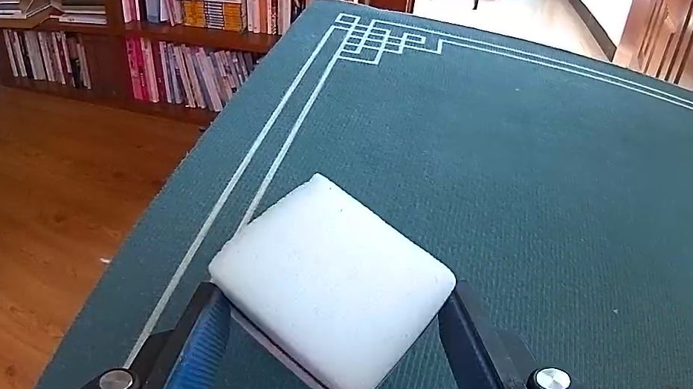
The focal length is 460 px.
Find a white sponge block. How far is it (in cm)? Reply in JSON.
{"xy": [324, 280], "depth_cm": 11.1}
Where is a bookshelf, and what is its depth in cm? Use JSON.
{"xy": [105, 50], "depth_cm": 146.9}
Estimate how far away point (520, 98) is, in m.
0.28
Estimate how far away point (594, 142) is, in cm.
25.2
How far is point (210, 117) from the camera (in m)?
1.50
